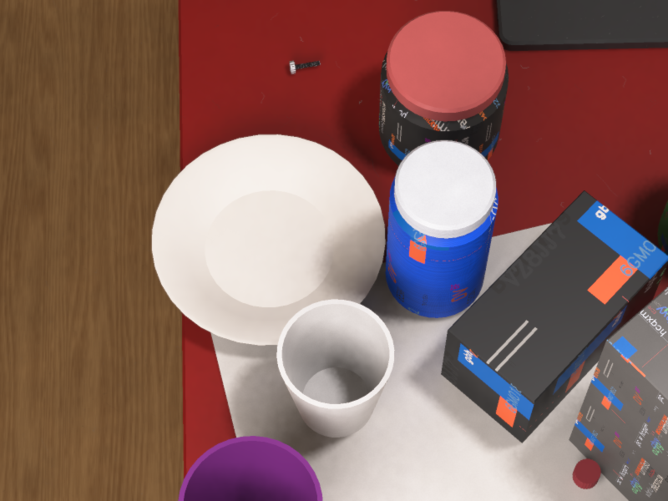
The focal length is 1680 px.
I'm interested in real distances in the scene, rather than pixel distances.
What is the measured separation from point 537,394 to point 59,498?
943 millimetres

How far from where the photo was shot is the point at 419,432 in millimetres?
1085

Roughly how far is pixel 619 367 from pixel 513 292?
0.397ft

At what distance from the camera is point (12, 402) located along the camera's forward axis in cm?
188.3

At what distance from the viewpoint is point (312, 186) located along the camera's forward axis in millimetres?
1152

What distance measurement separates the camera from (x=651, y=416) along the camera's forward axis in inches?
37.19

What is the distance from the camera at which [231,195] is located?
1.152 metres

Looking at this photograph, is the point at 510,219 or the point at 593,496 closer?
the point at 593,496

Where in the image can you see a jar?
(440, 228)

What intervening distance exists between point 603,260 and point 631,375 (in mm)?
136

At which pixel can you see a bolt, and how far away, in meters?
[301, 66], 1.198 meters

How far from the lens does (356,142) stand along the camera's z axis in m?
1.178

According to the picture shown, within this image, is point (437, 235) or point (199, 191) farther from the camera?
point (199, 191)

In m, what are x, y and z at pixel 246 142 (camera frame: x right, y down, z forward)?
(-0.060, -0.074, 1.153)

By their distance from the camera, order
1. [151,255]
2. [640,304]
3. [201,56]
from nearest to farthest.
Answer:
1. [640,304]
2. [201,56]
3. [151,255]

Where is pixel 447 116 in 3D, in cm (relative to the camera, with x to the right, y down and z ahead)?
(7.4, -8.7, 108.5)

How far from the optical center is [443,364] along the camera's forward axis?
108.3 centimetres

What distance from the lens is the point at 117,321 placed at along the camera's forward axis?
1924mm

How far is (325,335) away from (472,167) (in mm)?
145
